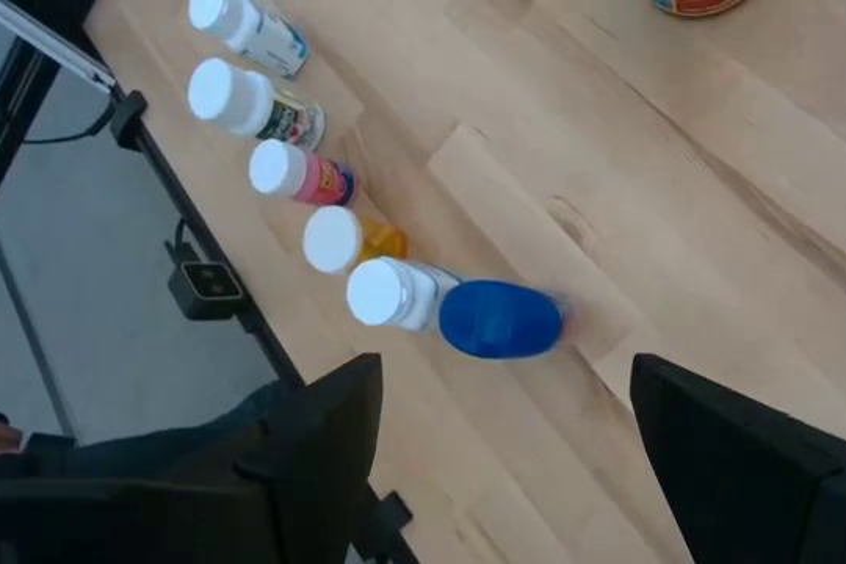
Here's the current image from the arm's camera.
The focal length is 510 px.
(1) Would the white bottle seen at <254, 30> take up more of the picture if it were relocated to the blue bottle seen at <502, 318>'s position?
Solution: yes
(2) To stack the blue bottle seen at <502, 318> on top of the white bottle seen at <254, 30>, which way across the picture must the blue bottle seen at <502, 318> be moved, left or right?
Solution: left
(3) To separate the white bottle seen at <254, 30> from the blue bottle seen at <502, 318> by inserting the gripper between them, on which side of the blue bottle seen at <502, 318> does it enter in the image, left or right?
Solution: left
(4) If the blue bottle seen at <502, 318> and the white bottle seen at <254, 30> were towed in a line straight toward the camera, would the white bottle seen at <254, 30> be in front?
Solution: no
